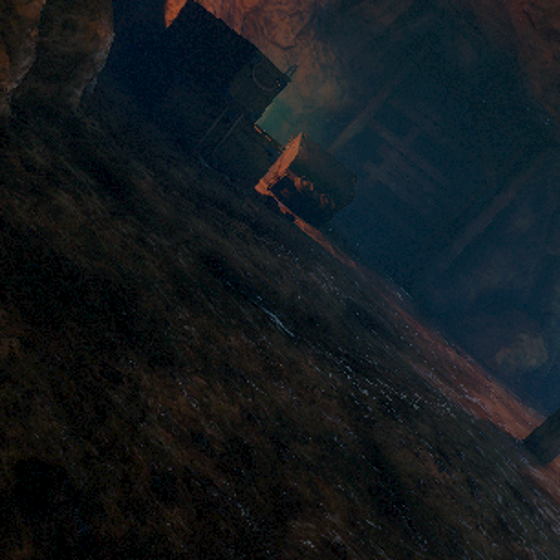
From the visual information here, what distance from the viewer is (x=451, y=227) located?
44.3 ft

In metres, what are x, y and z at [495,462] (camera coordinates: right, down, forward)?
(1.80, 1.51, 5.33)

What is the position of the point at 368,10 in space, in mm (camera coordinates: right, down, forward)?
(1977, -6145, 12910)

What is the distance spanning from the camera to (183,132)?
866 centimetres

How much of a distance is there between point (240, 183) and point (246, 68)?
1676mm

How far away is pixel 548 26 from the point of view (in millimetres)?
8012

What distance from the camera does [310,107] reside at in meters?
14.0

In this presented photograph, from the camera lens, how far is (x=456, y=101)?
47.0ft

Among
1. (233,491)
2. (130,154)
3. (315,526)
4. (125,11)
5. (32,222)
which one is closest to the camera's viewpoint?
(233,491)

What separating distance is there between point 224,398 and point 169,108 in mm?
6511

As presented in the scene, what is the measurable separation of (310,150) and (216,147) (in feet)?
9.11

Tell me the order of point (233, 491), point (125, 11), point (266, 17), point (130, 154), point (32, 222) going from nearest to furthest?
point (233, 491) < point (32, 222) < point (130, 154) < point (125, 11) < point (266, 17)

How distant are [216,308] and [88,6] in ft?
8.52

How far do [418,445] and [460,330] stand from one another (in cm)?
956

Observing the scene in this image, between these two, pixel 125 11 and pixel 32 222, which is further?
pixel 125 11

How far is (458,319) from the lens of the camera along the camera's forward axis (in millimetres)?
13745

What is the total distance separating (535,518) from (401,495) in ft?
6.25

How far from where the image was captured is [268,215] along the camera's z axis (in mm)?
7844

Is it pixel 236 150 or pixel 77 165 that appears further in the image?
pixel 236 150

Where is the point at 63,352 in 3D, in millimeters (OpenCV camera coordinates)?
(-838, 269, 2222)

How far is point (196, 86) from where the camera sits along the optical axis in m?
8.39

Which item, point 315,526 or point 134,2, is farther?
point 134,2

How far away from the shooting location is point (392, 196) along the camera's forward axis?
15021mm
